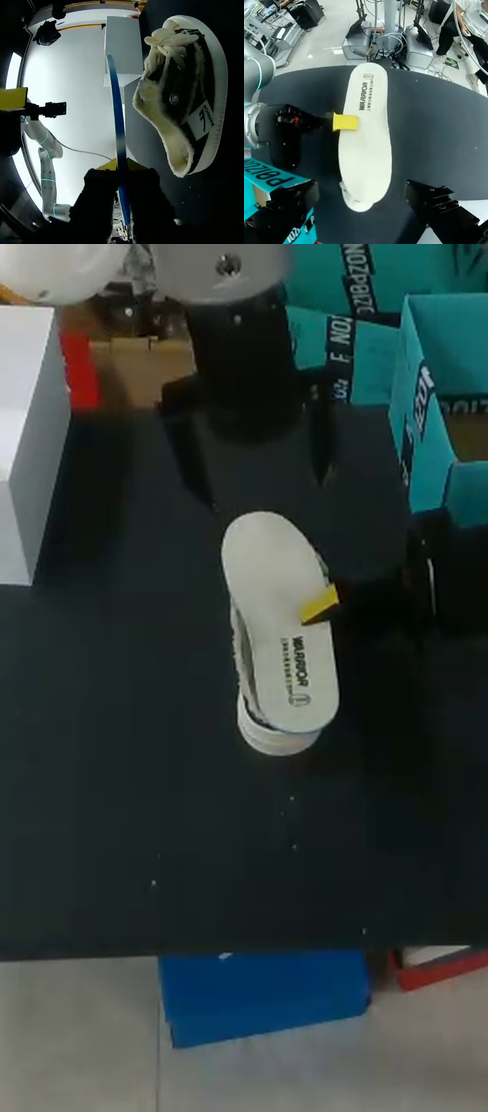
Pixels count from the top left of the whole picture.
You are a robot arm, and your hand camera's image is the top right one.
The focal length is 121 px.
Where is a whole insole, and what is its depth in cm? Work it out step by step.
Pixel: (366, 131)
Edge pixels: (338, 138), (389, 136)
Size in pixels = √((389 - 338)² + (138 - 136)²) = 51 px
Actual size ≈ 7.9 cm
Distance = focal length × actual size / size in pixels = 121 × 7.9 / 51 = 18.7 cm
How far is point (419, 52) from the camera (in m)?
0.704
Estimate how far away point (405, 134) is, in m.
0.310
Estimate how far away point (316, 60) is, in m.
1.199
